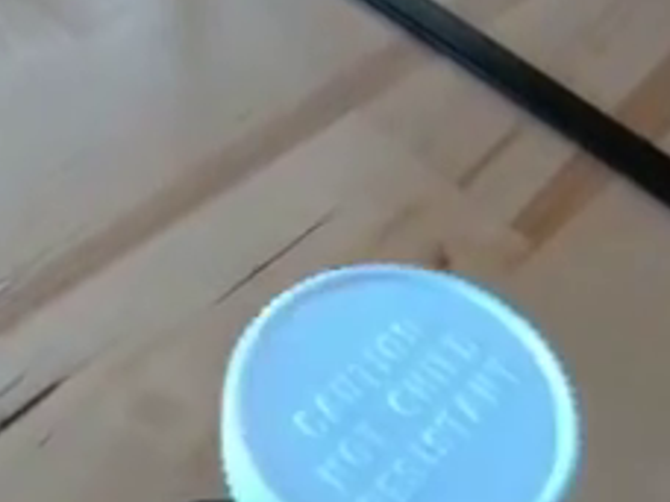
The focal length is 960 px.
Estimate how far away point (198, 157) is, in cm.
17.0
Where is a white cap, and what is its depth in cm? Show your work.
Position in the image: (398, 415)
Endpoints: (221, 417), (578, 452)
Span in pixels = √((578 − 221)² + (452 − 417)²) = 359 px
Physical span ≈ 2.7 cm
Distance = focal length × physical span / span in pixels = 960 × 2.7 / 359 = 7.2 cm
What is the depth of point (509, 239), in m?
0.170
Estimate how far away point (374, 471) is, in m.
0.071
